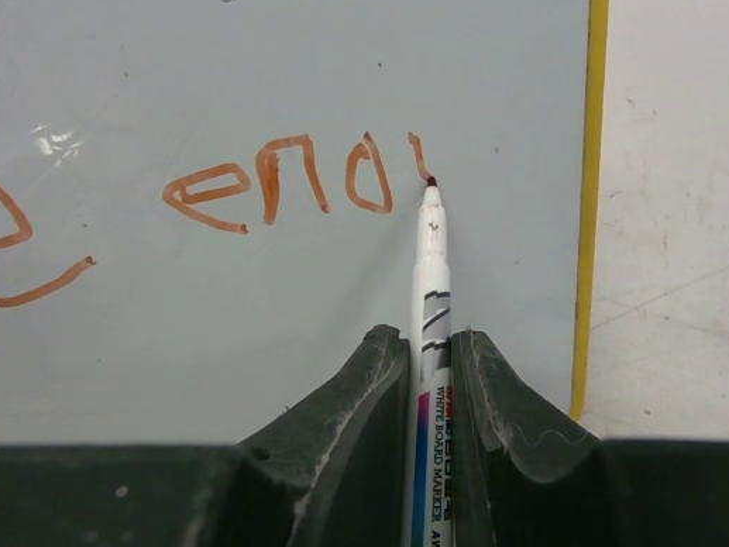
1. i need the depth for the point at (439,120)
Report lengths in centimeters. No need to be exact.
Close to 17 cm.
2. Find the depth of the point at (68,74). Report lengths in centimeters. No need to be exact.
Close to 15 cm.
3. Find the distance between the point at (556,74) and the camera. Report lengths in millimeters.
The depth is 166 mm.
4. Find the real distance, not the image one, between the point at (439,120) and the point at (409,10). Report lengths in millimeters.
Best guess: 30 mm.
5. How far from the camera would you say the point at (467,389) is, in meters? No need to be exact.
I'd estimate 0.10 m.
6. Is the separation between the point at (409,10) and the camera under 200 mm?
Yes.
